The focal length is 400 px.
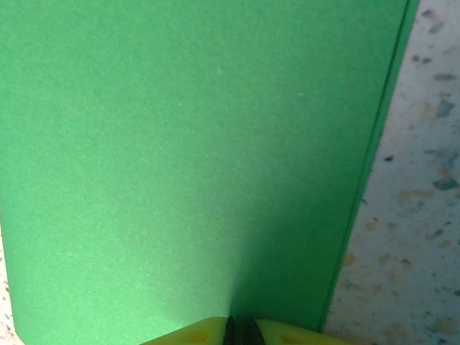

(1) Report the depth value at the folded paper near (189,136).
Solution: 0.081 m
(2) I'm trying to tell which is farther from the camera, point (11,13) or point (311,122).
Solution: point (11,13)
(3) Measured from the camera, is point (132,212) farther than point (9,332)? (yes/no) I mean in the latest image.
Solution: no
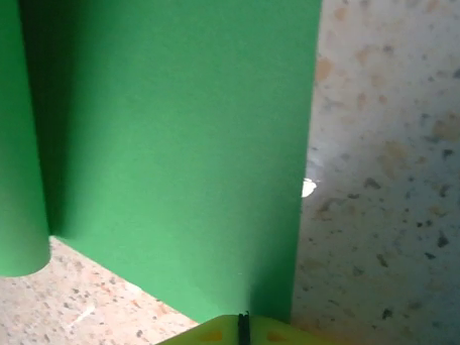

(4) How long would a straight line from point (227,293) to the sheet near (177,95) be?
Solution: 0.048 m
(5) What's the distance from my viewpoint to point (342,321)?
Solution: 0.077 m
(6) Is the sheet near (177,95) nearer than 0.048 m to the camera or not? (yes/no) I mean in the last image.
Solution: no
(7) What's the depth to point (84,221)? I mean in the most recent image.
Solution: 0.126 m
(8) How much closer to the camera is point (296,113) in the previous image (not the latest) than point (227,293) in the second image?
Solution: 0.028 m
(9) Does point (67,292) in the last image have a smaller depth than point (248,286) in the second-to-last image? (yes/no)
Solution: no
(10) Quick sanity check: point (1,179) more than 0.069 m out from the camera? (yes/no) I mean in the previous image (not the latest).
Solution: yes
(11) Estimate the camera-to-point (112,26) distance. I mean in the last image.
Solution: 0.086 m
